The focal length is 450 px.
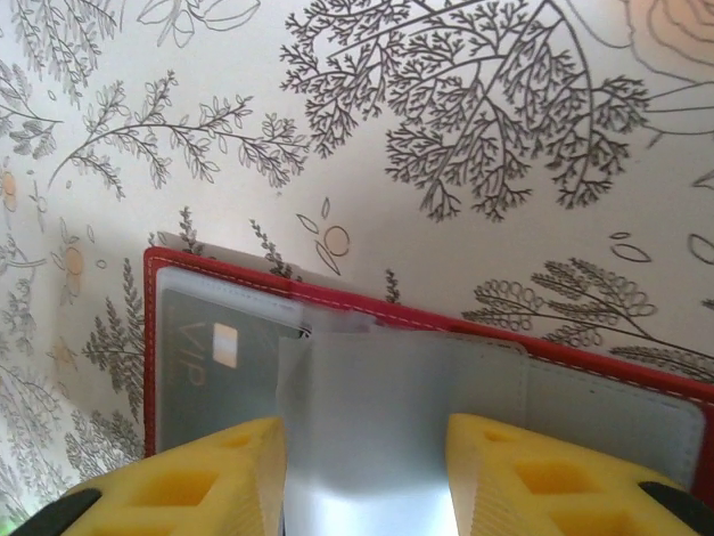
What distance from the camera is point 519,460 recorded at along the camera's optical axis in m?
0.07

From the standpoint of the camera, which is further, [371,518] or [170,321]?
[170,321]

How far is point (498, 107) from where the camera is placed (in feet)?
0.28

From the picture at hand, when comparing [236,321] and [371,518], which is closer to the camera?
[371,518]

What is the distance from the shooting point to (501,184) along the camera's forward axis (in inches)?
3.41

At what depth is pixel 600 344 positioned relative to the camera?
8.1cm

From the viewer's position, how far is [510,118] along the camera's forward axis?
0.08 metres

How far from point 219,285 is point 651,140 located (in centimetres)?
10.9

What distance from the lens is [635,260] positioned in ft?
0.25

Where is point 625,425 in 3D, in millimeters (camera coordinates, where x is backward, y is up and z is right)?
(-81, -29, 49)

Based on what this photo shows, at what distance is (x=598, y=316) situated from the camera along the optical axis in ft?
0.27

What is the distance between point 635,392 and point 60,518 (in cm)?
9.2

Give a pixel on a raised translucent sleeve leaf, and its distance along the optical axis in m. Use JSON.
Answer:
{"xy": [369, 415], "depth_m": 0.103}

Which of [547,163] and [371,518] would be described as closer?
[547,163]

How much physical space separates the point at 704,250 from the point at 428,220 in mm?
49

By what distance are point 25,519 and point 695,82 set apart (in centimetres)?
32.5

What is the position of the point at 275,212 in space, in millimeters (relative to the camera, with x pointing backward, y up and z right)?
(-118, 15, -22)

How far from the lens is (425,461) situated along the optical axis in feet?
0.34
